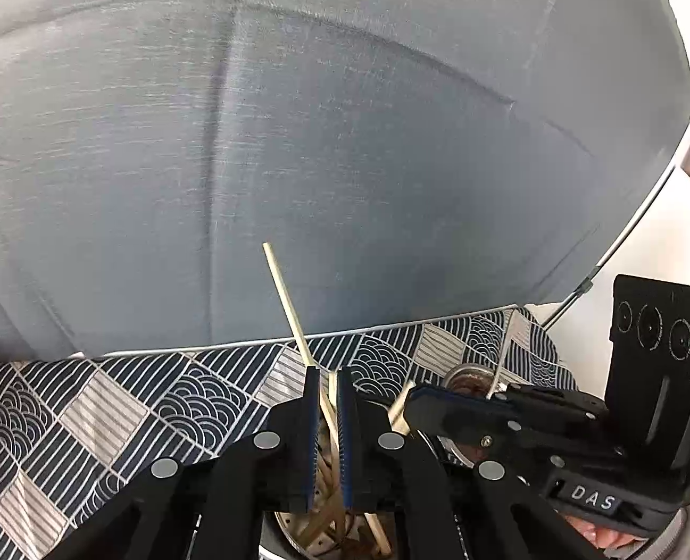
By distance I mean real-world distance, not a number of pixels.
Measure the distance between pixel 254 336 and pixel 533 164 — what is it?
337 millimetres

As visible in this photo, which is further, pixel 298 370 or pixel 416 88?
pixel 298 370

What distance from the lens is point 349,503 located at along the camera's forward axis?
2.47 inches

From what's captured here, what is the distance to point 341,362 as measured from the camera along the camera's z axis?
1.204 ft

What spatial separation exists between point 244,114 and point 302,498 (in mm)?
172

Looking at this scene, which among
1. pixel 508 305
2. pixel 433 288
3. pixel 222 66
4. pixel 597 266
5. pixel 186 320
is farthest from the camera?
pixel 597 266

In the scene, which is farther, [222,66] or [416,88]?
[416,88]

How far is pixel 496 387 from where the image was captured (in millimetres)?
376

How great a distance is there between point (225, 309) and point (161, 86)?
201 mm

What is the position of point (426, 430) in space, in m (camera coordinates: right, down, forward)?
(0.037, 0.066, 0.130)

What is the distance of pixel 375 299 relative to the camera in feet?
1.163

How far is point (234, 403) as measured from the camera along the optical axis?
292mm

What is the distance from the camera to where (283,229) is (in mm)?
230

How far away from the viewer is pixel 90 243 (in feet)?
0.558

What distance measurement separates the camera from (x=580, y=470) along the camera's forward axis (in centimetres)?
8.2

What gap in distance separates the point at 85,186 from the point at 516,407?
0.876ft

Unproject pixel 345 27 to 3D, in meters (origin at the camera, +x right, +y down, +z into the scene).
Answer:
(0.002, -0.131, 0.133)

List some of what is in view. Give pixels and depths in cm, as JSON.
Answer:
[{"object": "blue-grey quilted cushion", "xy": [273, 135], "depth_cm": 17.1}]
